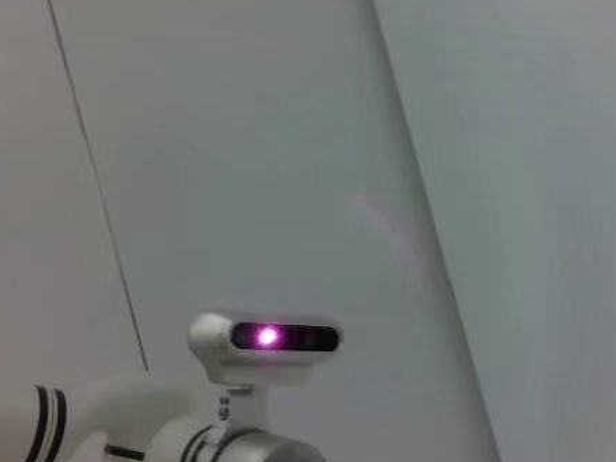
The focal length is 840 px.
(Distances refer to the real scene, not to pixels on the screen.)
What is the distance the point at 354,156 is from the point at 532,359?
1.038 ft

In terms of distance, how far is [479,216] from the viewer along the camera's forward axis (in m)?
0.922

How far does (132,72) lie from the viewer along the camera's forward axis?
3.039 feet

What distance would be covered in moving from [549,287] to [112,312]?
0.453m

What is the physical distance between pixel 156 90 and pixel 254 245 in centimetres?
20.0

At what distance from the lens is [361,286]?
101.1 cm

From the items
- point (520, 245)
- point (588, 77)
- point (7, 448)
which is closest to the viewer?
point (7, 448)

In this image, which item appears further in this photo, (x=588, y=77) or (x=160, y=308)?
(x=160, y=308)

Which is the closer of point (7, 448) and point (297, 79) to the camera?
point (7, 448)

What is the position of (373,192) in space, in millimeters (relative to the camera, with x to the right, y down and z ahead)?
(79, -47, 1024)

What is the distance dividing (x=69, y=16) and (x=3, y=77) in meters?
0.093

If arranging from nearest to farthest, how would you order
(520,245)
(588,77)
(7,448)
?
(7,448)
(588,77)
(520,245)

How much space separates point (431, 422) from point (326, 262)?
23.7 centimetres

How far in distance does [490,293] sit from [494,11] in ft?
1.027

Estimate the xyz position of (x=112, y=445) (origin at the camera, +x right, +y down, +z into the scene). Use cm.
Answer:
(-13.0, 14.3, 57.1)

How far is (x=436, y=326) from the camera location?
1.041 metres

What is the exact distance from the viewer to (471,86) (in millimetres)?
870

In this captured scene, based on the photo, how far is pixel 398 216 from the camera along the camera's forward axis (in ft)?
3.391

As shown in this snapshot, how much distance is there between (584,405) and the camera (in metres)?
0.832

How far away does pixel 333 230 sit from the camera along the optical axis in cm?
100.2

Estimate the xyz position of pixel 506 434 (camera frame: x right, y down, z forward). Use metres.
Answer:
(0.235, 0.242, 0.993)

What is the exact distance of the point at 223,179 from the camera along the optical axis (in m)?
0.958

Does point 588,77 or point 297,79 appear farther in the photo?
point 297,79
